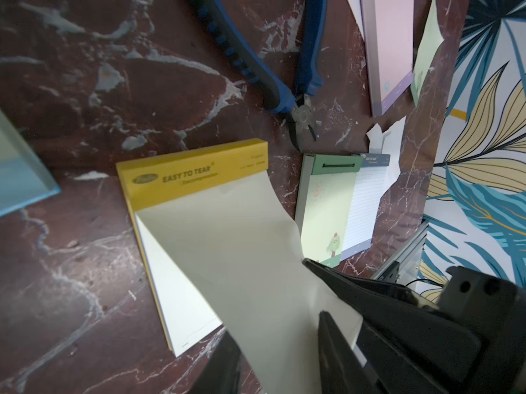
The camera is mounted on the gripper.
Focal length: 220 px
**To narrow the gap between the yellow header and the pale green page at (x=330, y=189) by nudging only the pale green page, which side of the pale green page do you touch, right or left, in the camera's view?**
Right

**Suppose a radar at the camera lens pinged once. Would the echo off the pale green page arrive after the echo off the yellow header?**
Yes

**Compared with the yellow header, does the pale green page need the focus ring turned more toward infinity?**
Yes

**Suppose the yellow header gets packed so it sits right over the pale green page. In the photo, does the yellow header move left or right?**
Right

